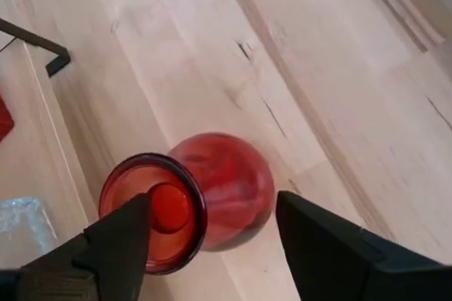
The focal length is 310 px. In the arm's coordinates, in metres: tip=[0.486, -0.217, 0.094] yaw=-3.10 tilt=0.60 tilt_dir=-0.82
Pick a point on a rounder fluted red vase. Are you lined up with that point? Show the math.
Rounder fluted red vase: at (208, 185)
Spot straight below the gripper: (215, 204)
Gap right in the picture: about -0.010 m
Gap up in the picture: about 0.006 m
Picture right, in the arm's axes = (cos(yaw), sin(yaw)) = (cos(-3.10), sin(-3.10)) = (-0.999, -0.042)
Picture up, in the arm's axes = (-sin(yaw), cos(yaw)) = (0.042, -0.999)
Move = gap right * picture right + gap up * picture up = -0.010 * (-0.999, -0.042) + 0.006 * (0.042, -0.999) = (0.010, -0.006) m
Goal = tip + move = (0.486, -0.217) + (0.010, -0.006) = (0.496, -0.223) m
Length of the move = sqrt(0.010^2 + (-0.006)^2) = 0.012 m
Lined up (within 0.02 m)? 0.012 < 0.02, so yes
